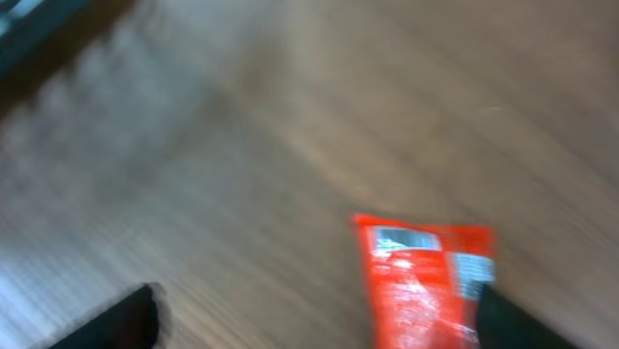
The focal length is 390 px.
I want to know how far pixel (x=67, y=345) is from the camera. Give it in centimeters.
6.6
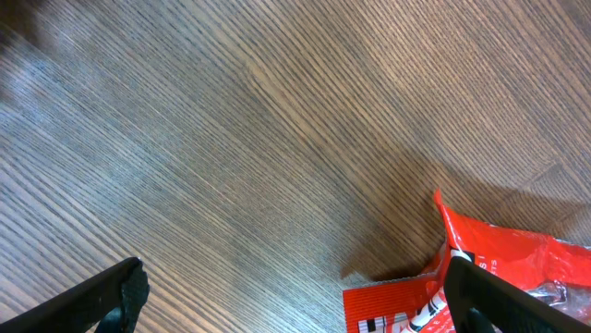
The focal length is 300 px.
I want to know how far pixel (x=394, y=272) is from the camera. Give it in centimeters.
19.7
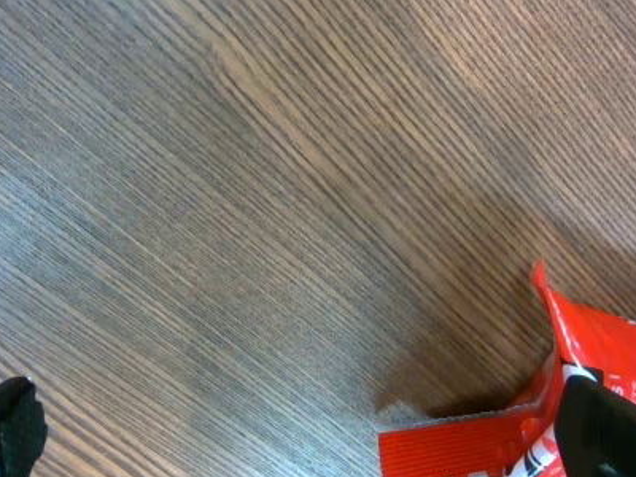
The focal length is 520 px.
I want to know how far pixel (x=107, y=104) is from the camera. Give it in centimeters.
16.0
